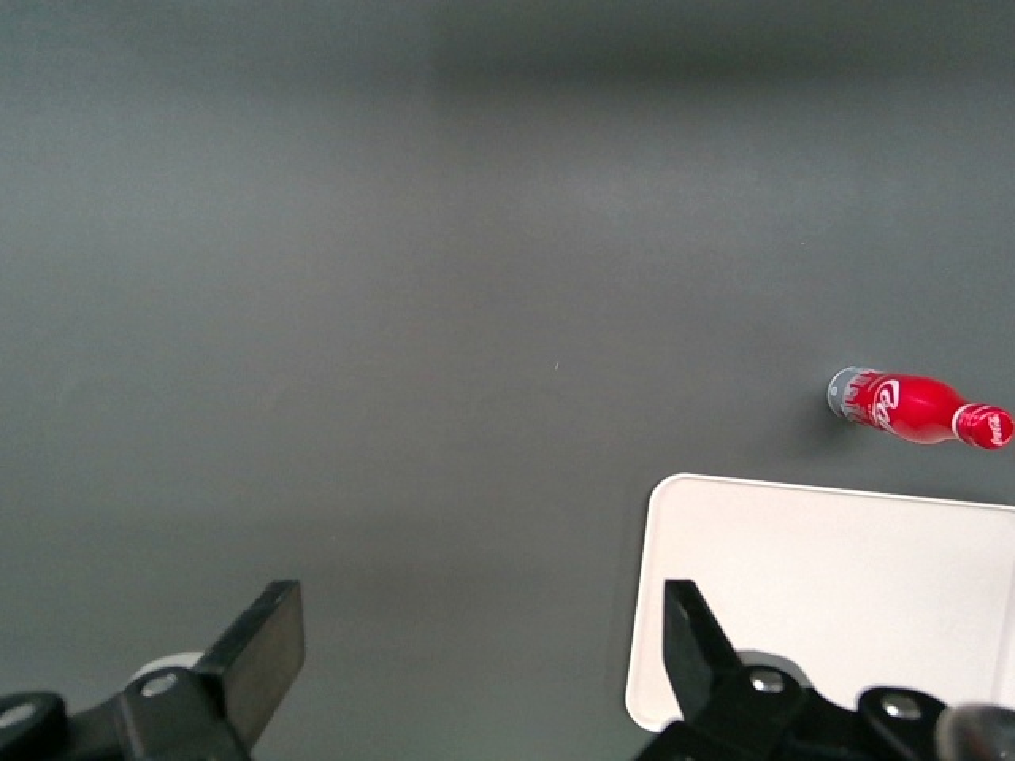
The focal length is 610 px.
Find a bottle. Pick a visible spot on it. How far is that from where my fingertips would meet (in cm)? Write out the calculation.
Where the fingertips would meet: pixel (476, 591), depth ≈ 15.5 cm
Bottle: pixel (922, 411), depth ≈ 44.0 cm
Ahead = object depth - fingertip depth = 44.0 - 15.5 = 28.5 cm
Right of the fingertips ≈ 30.6 cm
Down from the fingertips ≈ -3.2 cm
Straight-line distance = sqrt(ahead^2 + right^2 + down^2) = sqrt(28.5^2 + 30.6^2 + (-3.2)^2) = 41.9 cm
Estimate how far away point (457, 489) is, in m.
0.588
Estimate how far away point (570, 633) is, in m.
0.599
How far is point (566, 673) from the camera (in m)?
0.603
